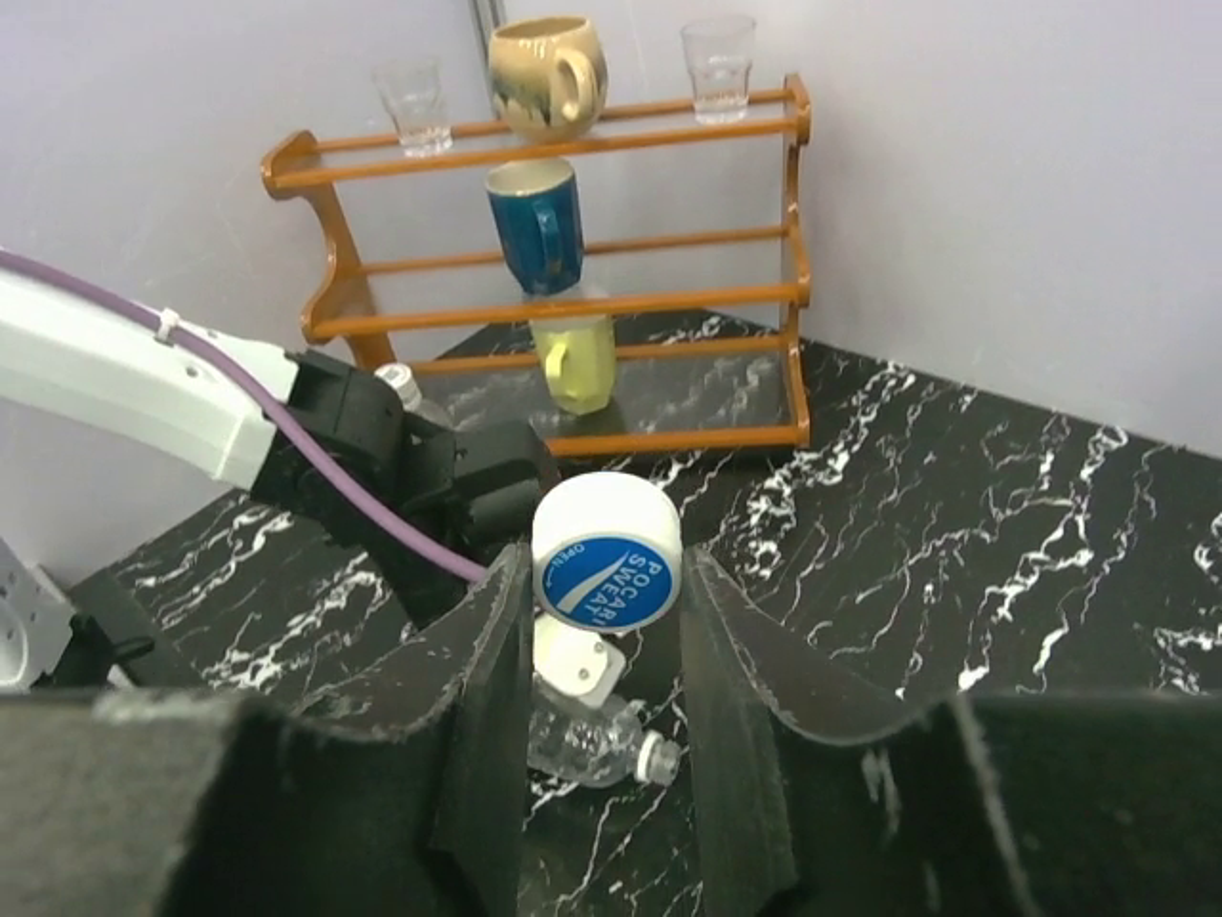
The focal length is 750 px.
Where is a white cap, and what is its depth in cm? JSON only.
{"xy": [604, 535], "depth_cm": 13.1}
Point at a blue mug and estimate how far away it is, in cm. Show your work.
Location: (531, 191)
Endpoints: (525, 161), (557, 290)
Span in pixels = sqrt((557 - 525)^2 + (290 - 161)^2) = 133 px
True span ≈ 11.9 cm
Depth = focal length * true span / span in pixels = 750 * 11.9 / 133 = 67.1 cm
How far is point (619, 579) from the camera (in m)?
0.138
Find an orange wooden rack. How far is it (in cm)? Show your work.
Location: (340, 310)
Endpoints: (324, 281), (808, 260)
Span in pixels = sqrt((808 - 324)^2 + (281 - 260)^2) = 484 px
True span ≈ 49.3 cm
Depth = focal length * true span / span in pixels = 750 * 49.3 / 484 = 76.4 cm
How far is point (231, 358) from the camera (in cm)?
35.8
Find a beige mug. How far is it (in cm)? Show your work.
Location: (545, 62)
Endpoints: (491, 85), (605, 73)
Span in pixels = sqrt((605 - 491)^2 + (85 - 73)^2) = 115 px
True span ≈ 9.9 cm
Depth = focal length * true span / span in pixels = 750 * 9.9 / 115 = 64.6 cm
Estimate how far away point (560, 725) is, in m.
0.446
